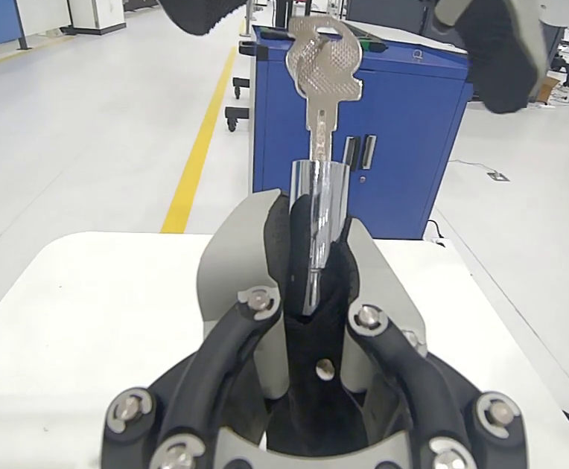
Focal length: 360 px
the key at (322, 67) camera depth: 0.120 m
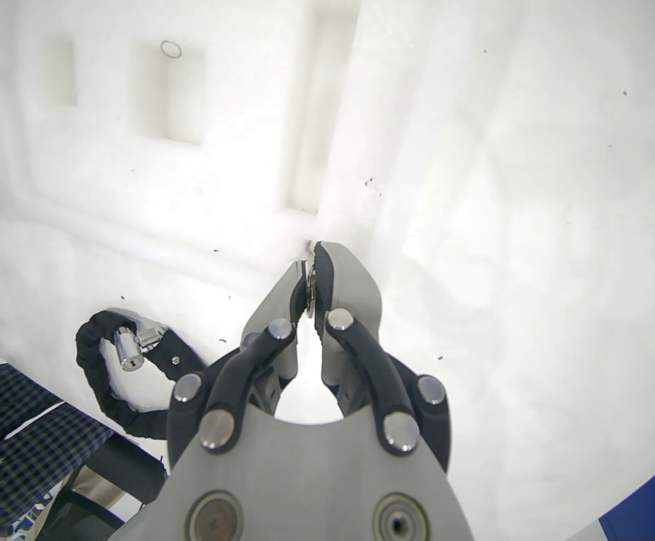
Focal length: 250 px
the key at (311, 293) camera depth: 0.116 m
